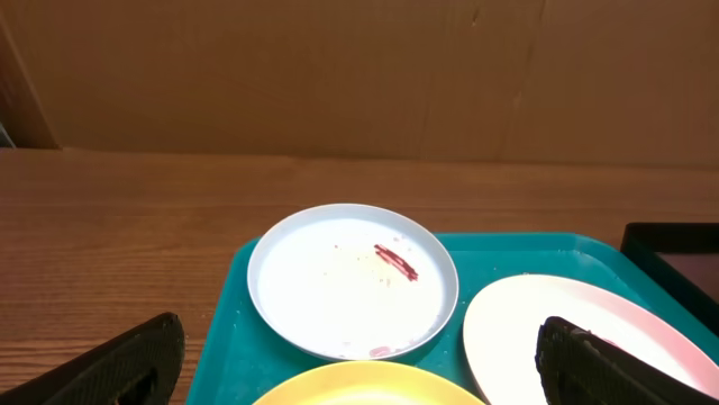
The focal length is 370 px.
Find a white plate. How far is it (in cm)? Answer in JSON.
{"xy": [351, 308], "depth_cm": 31.5}
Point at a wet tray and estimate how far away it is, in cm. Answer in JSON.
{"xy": [251, 360], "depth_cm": 26.9}
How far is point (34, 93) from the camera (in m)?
0.565
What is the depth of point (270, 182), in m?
0.520
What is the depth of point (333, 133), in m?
0.603
